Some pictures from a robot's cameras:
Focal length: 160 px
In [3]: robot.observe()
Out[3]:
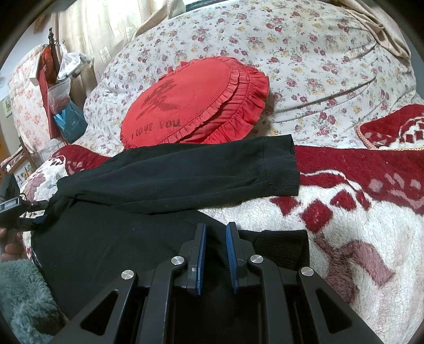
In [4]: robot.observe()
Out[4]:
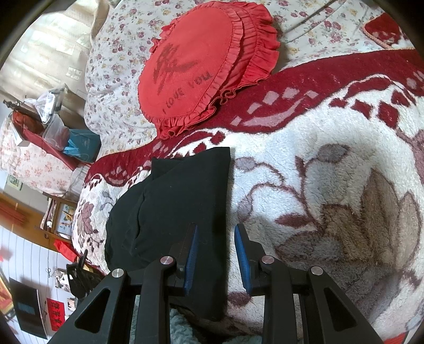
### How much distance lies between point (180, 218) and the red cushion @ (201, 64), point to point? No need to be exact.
About 279 mm.

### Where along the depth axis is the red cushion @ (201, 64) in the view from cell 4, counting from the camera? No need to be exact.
It's 245 mm away.

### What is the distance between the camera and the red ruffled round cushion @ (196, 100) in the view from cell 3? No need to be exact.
303 mm, roughly.

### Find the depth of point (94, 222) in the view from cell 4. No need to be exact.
453 mm.

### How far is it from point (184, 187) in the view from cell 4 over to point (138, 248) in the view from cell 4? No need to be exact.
Best guess: 117 mm.

